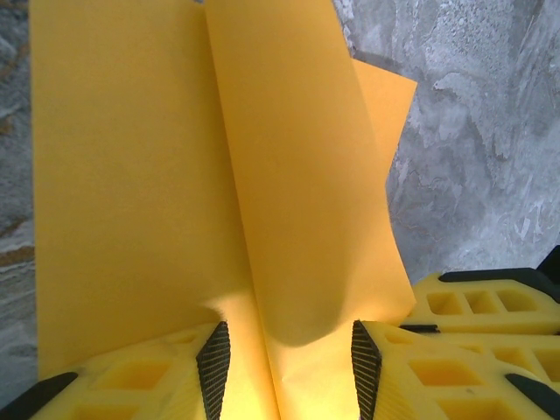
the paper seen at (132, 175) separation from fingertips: 5.9 cm
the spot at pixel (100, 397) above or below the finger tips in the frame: below
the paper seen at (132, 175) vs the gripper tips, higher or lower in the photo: higher
